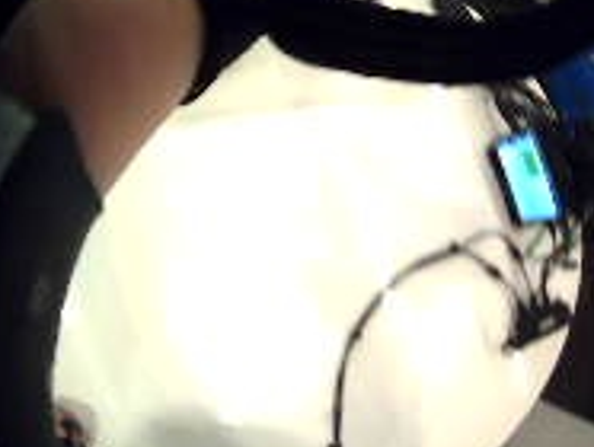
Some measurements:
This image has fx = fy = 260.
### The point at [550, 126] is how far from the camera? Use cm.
~21.4 centimetres.

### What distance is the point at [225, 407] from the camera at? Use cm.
~22.2 centimetres.

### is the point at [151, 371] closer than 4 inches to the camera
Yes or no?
No.

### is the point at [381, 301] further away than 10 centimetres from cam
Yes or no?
Yes.

